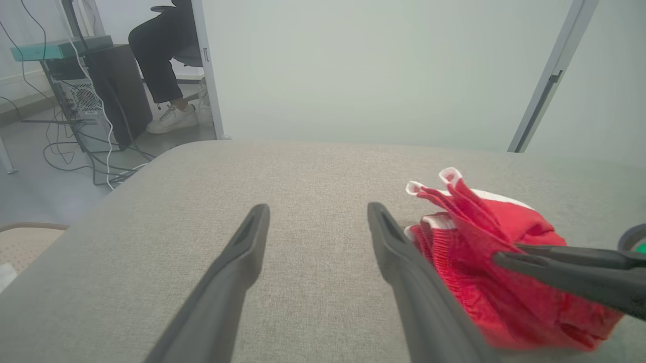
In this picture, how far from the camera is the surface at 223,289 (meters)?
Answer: 0.067 m.
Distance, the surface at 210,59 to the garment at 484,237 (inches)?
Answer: 34.2 in.
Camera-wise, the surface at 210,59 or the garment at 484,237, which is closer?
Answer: The garment at 484,237.
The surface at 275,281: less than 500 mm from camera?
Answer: Yes.
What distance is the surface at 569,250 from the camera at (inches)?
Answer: 5.9 in.
